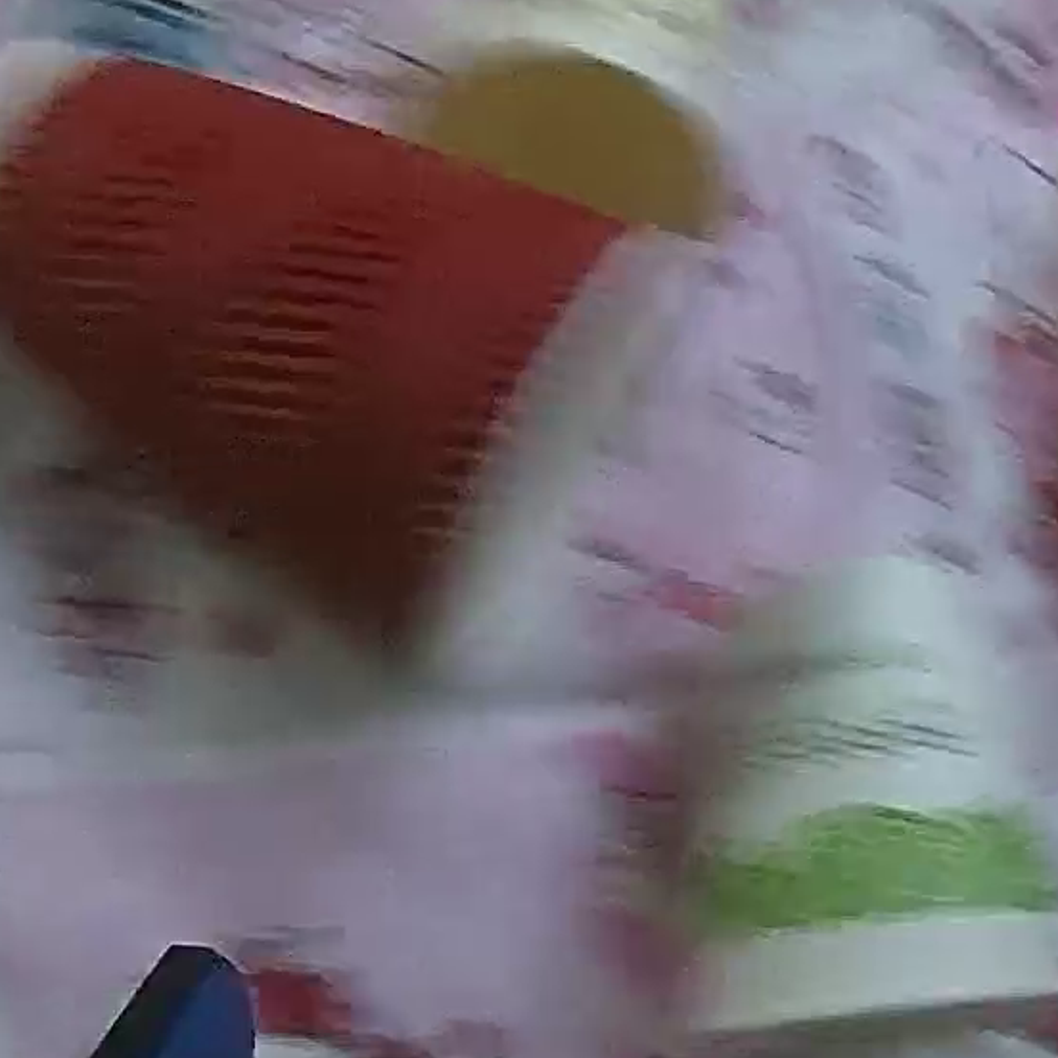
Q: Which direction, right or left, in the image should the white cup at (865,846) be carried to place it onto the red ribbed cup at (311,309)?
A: left
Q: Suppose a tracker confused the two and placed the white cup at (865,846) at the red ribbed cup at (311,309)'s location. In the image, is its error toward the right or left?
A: left
